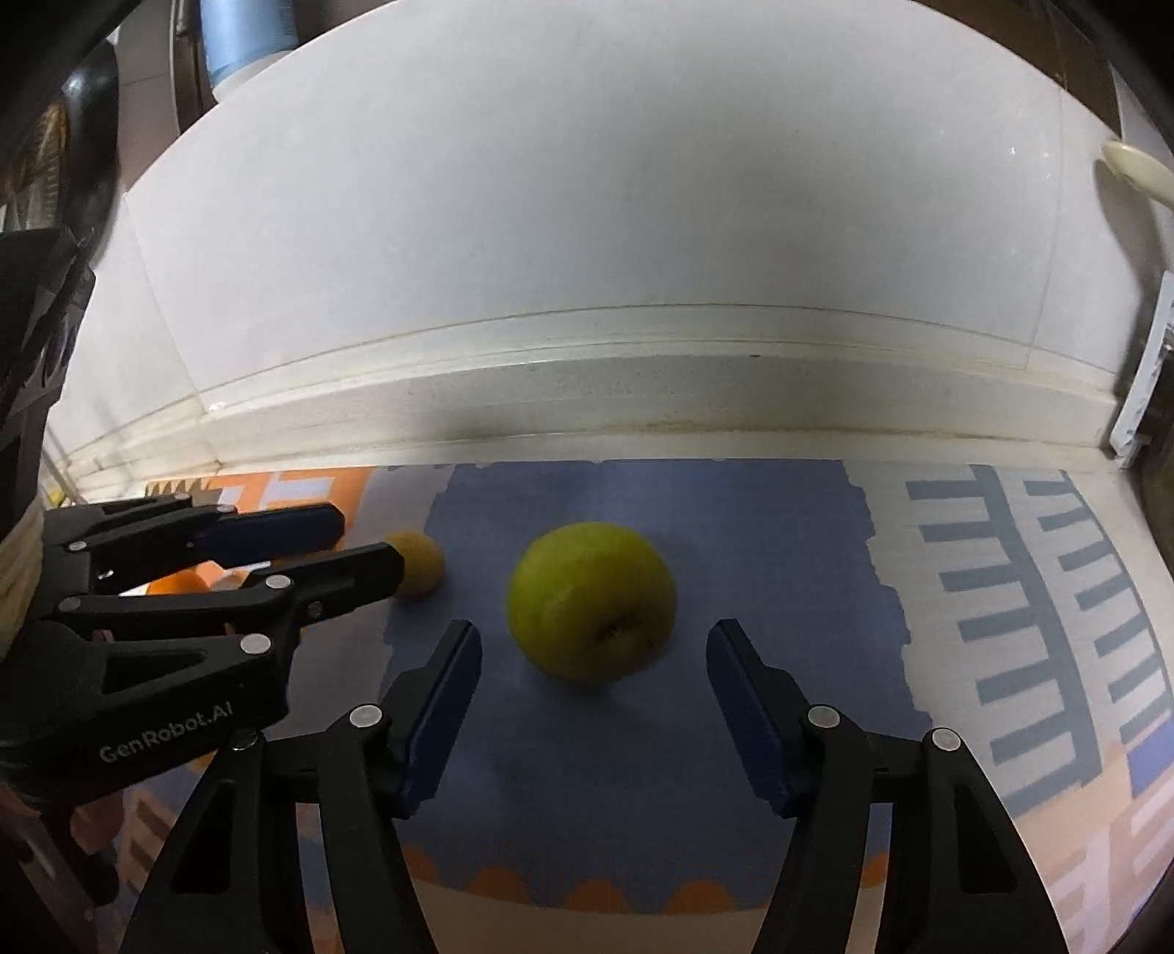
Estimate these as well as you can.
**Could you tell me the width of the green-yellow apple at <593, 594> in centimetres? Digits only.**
4.6

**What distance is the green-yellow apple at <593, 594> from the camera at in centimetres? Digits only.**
11.1

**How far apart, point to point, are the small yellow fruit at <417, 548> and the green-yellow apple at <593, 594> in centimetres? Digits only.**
8.2

